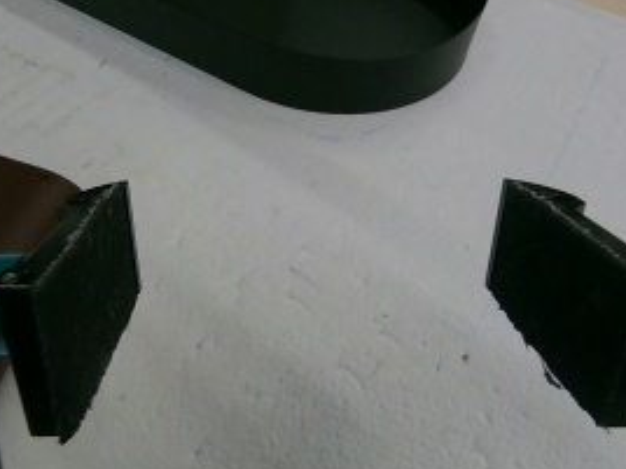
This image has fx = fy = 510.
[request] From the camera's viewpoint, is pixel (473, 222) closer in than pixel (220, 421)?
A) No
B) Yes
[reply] A
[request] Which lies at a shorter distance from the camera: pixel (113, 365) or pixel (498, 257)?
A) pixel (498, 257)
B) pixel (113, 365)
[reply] A
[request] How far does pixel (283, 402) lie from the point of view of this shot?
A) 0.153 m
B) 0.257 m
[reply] A
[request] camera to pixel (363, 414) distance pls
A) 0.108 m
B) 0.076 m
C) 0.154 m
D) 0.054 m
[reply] C
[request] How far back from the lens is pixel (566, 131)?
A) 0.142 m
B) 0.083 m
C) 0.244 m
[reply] C
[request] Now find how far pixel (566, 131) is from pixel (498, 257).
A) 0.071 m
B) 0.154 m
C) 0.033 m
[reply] B
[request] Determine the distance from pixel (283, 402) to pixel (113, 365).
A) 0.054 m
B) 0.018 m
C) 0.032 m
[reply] A
